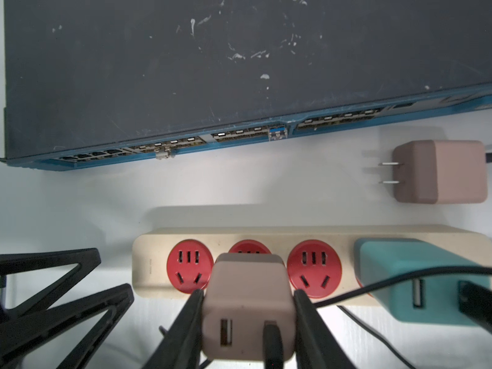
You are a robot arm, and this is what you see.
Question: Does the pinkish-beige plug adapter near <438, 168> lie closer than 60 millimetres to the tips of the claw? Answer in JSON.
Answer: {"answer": false}

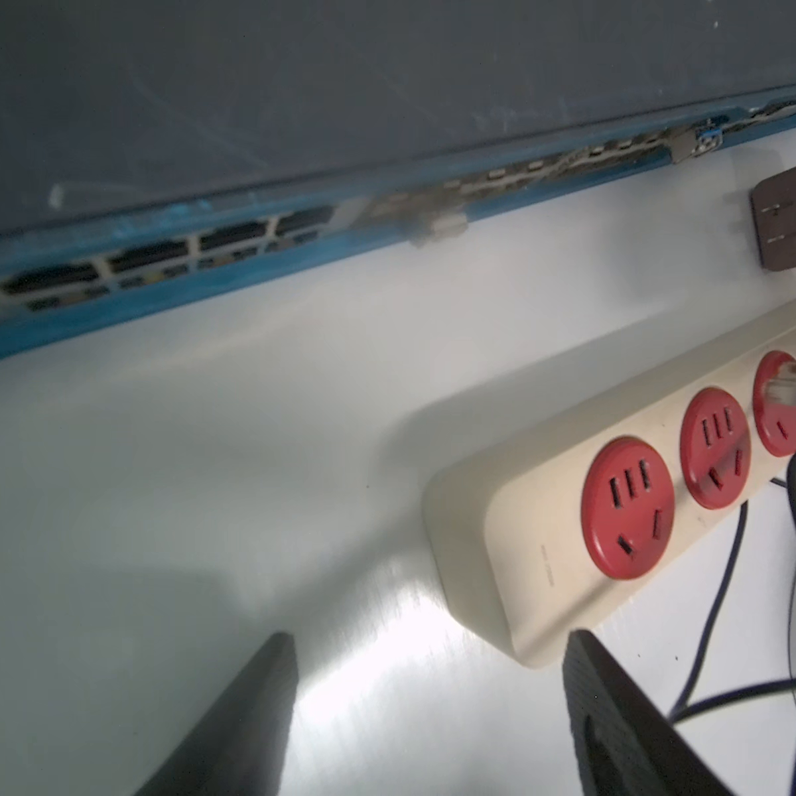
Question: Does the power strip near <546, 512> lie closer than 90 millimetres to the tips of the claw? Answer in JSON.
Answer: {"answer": true}

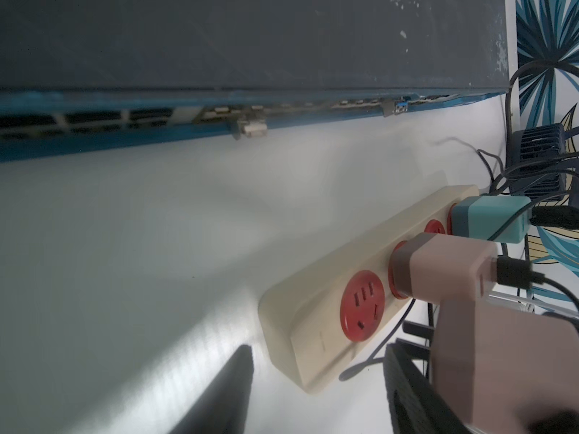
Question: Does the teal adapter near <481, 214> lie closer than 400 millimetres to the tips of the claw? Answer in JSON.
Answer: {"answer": true}

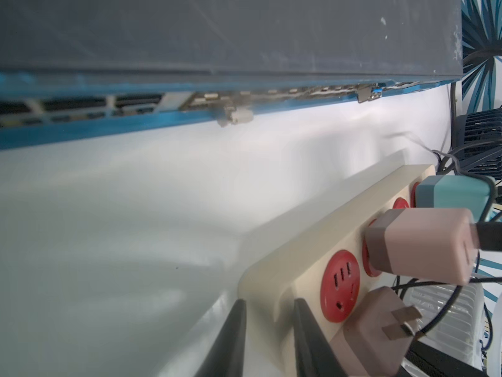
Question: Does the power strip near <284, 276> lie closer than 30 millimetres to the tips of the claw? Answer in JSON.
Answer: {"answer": true}

